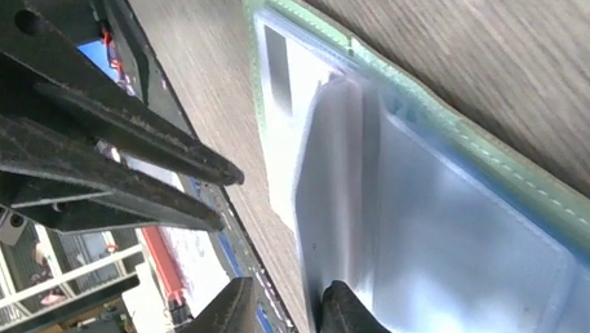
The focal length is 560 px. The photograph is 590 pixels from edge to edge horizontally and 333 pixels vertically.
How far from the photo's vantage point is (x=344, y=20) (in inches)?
6.14

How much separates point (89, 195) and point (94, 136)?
24mm

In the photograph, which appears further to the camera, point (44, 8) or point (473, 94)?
point (44, 8)

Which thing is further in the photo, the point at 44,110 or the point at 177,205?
the point at 44,110

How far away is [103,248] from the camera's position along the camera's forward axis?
4052 millimetres

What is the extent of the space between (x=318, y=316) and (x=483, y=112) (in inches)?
2.55

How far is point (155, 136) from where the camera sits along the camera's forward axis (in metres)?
0.181

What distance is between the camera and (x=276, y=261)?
1.016 feet

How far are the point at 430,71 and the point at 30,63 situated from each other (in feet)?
0.396

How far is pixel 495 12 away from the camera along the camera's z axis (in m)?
0.106

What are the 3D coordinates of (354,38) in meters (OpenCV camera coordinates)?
(0.015, -0.033, 0.148)

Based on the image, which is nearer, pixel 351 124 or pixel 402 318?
pixel 351 124

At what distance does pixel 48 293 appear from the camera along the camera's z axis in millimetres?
3887

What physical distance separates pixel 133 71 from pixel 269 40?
30.8 centimetres

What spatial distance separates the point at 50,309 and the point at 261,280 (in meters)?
3.946

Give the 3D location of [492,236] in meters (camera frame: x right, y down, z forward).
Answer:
(0.042, 0.015, 0.119)

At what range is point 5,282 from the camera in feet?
12.426

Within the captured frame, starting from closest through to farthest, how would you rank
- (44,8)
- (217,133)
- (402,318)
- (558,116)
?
(558,116)
(402,318)
(217,133)
(44,8)

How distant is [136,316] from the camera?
1.097m

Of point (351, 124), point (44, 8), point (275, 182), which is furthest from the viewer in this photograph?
point (44, 8)

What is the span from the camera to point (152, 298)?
3.672 ft

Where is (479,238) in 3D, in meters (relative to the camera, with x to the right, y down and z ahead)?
(0.041, 0.016, 0.123)

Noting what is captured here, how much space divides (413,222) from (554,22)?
6.4 cm
